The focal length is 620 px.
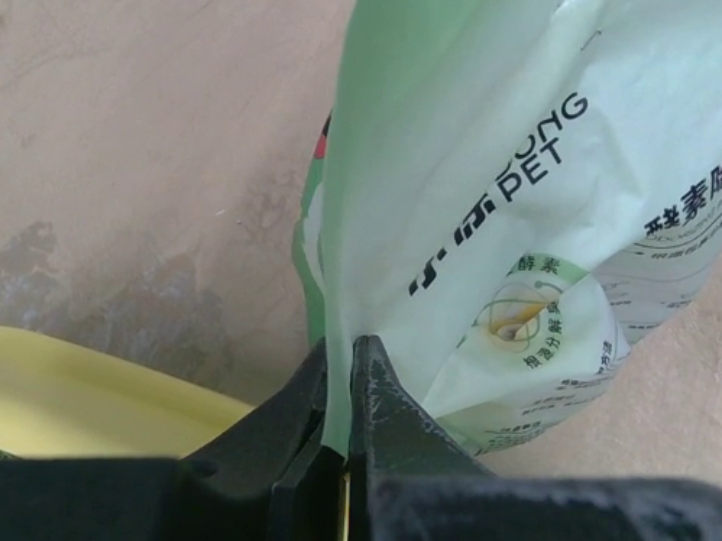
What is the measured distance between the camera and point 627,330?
0.688 ft

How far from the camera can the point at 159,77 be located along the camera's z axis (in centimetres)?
39.1

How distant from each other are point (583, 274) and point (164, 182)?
271mm

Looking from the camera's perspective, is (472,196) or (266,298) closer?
(472,196)

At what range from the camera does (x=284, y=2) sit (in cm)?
41.2

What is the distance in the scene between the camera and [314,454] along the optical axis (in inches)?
3.14

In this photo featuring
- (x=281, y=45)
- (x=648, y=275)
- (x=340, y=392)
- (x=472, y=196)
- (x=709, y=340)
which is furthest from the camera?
(x=281, y=45)

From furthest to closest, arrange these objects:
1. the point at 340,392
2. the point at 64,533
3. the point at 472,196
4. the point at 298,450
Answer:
the point at 472,196
the point at 340,392
the point at 298,450
the point at 64,533

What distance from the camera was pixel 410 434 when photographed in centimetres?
8.7

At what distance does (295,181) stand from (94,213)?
0.381 feet

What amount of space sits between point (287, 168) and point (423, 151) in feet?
0.85

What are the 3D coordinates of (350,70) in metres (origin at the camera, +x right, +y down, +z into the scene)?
(-0.002, -0.031, 0.095)

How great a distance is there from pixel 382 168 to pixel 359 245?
0.02 m

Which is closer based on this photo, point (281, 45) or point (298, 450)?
point (298, 450)

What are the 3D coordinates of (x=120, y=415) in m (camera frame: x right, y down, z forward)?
(-0.079, 0.048, 0.210)

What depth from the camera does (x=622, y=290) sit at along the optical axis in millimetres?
187

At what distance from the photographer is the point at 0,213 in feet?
1.18

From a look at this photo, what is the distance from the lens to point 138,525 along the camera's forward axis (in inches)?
1.25

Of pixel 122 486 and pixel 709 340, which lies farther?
pixel 709 340

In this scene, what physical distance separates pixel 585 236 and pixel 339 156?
9.0 cm

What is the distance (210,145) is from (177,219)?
0.05m

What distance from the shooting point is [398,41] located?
0.10m

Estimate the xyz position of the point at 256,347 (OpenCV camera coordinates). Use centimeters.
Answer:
(-5.6, 4.1, 33.8)
